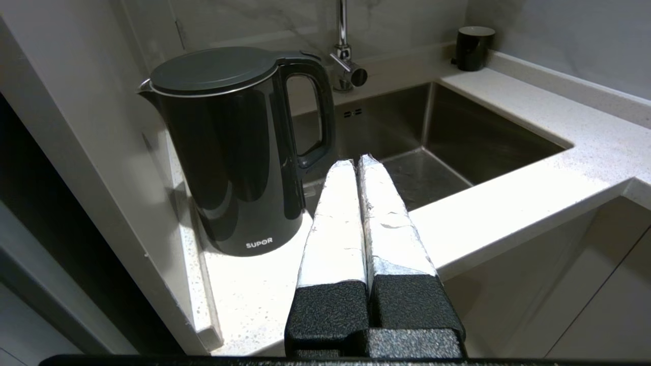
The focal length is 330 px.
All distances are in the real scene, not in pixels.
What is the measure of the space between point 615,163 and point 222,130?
632 millimetres

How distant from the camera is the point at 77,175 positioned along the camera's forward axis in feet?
0.61

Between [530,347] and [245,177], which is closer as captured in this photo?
[245,177]

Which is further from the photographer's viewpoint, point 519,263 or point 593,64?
point 593,64

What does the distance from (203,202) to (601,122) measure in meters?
0.76

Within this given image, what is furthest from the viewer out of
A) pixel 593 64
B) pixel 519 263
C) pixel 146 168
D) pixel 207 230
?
pixel 593 64

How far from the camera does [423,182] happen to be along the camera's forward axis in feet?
2.90

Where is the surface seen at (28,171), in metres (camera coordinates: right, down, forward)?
(-0.172, -0.010, 0.191)

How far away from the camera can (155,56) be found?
0.66 meters

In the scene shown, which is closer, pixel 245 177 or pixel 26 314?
pixel 26 314

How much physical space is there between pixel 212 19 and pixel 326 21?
0.854 ft

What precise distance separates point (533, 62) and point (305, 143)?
0.60m

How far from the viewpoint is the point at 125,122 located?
30.6cm

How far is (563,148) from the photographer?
621 millimetres

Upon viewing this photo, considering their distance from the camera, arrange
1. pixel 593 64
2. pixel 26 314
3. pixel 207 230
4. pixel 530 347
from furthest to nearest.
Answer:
pixel 530 347 → pixel 593 64 → pixel 207 230 → pixel 26 314

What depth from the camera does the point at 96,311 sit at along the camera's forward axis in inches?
8.76

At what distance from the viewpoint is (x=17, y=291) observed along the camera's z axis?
169 mm

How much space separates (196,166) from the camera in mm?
351

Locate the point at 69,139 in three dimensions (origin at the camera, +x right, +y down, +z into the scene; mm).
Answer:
(-136, -26, 175)

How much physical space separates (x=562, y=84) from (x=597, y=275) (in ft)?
1.39

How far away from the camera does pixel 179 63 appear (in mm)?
350

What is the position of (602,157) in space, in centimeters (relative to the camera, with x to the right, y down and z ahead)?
(48.3, -5.4, 56.6)

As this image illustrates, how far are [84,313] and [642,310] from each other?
2.799 feet
